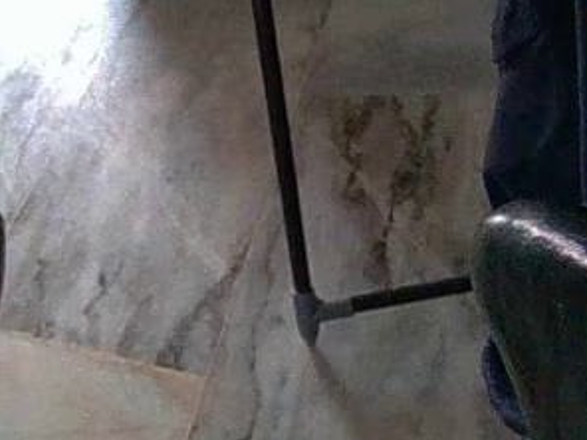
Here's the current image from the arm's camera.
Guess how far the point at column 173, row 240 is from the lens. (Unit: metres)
0.891 metres

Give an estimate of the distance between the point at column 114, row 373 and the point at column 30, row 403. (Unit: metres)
0.087 metres

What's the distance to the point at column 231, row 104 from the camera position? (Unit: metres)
1.013 metres

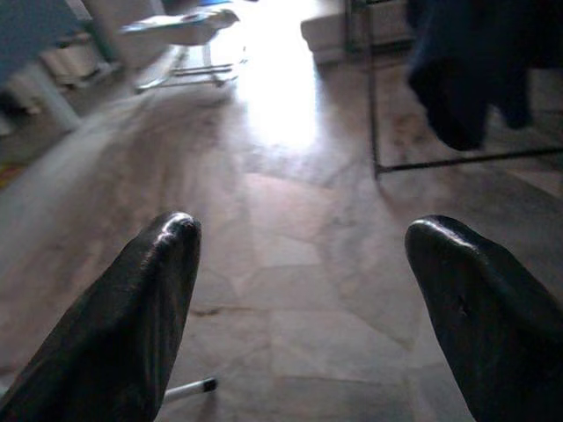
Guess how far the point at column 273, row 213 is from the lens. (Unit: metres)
1.025 metres

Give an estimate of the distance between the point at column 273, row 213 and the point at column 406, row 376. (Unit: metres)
0.535 metres

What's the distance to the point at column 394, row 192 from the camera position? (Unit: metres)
0.985 metres

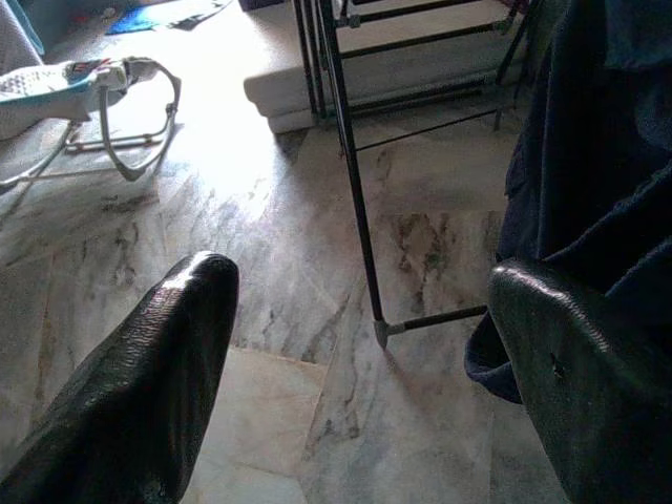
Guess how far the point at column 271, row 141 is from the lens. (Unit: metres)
1.263 metres

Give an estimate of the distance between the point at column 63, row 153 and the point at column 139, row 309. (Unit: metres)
1.606 metres

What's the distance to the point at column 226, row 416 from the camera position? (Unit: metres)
0.745 metres

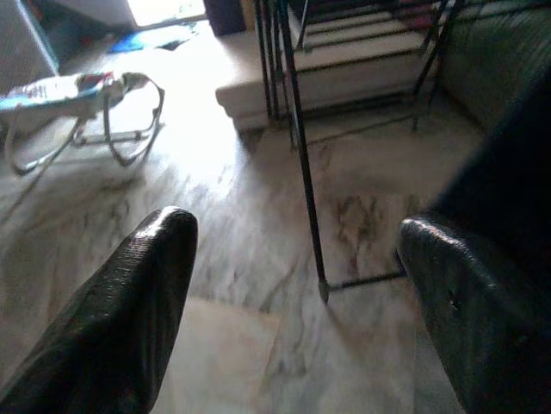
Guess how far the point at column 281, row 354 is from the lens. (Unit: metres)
0.742 metres

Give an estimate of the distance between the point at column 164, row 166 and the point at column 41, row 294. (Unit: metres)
0.542 metres

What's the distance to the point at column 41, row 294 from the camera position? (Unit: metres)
0.918 metres

